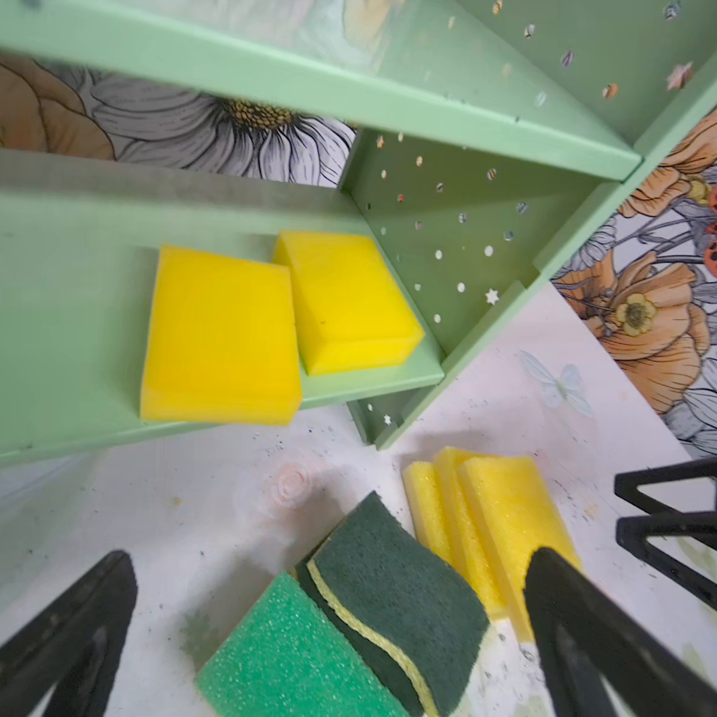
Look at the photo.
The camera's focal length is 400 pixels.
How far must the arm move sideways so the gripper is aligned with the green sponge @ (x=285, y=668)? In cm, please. 2.4 centimetres to the left
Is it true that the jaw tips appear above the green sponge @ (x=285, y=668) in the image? yes
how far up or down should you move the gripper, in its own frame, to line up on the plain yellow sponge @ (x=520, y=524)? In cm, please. 15.8 centimetres down
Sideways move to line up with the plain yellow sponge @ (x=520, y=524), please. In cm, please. 14.3 centimetres to the right
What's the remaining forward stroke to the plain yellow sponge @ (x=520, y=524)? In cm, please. 14.9 centimetres
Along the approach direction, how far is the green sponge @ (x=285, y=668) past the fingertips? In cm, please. 6.0 centimetres
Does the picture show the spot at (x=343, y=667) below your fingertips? yes
